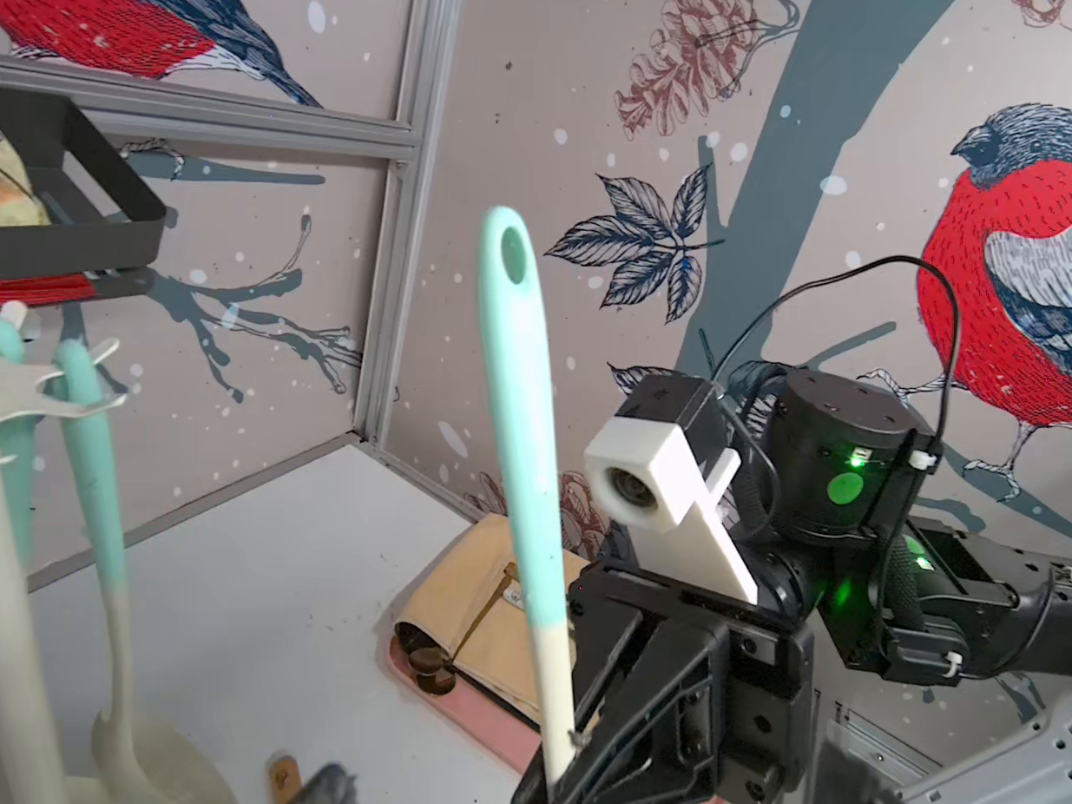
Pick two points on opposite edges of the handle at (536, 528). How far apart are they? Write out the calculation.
Physical size: about 15.5 cm
Edge pixels: (499, 207), (565, 766)
Apparent size = sqrt((565 - 499)^2 + (766 - 207)^2) = 563 px
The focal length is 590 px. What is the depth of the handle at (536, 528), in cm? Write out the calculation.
Distance = focal length * physical size / apparent size = 590 * 15.5 / 563 = 16.2 cm
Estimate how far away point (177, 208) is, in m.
0.586
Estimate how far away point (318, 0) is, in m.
0.601
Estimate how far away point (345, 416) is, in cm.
93.5
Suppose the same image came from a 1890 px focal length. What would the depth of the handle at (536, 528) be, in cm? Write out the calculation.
Distance = focal length * physical size / apparent size = 1890 * 15.5 / 563 = 52.0 cm
